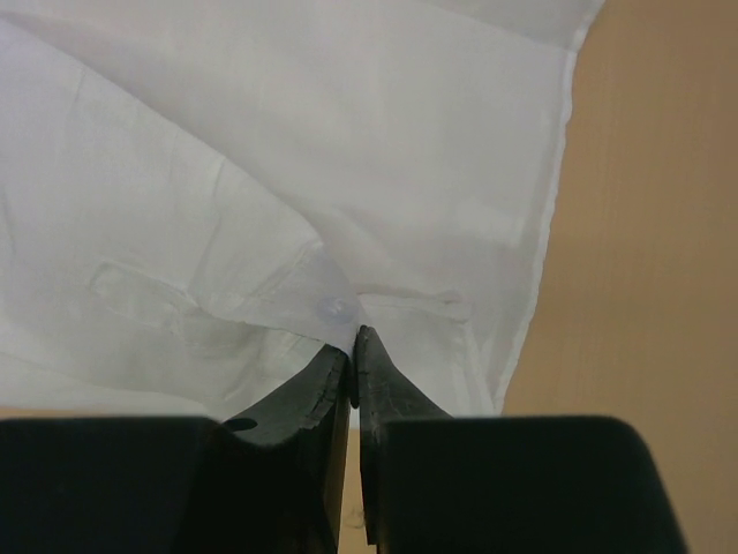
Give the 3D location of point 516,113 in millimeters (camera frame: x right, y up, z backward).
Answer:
(88, 101, -276)

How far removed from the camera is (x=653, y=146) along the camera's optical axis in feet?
0.979

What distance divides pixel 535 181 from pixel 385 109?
0.104 meters

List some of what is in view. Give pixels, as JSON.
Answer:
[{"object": "button", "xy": [336, 307]}]

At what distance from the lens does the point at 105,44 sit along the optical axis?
0.751 feet

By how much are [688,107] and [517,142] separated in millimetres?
128

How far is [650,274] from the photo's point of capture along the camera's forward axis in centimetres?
31.0

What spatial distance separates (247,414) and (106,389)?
180mm

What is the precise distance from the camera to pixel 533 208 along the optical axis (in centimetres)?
28.5

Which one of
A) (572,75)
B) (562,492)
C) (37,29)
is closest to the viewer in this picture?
(562,492)

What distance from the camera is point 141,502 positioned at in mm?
30

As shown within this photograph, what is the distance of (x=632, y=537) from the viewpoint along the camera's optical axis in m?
0.029

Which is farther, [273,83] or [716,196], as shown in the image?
[716,196]

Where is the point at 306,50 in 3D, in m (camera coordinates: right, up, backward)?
(-0.036, 0.126, -0.248)

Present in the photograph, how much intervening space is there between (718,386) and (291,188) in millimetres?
338

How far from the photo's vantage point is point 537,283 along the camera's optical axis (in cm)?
29.2

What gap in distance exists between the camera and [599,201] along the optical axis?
0.970 ft

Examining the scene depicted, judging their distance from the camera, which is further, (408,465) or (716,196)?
(716,196)
